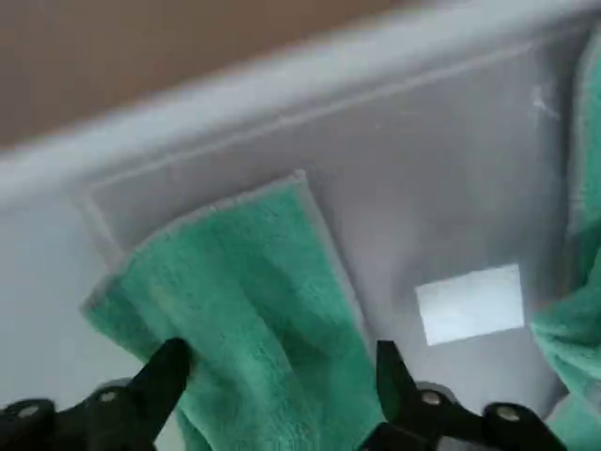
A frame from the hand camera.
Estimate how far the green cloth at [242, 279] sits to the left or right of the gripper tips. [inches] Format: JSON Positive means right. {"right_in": -0.6}
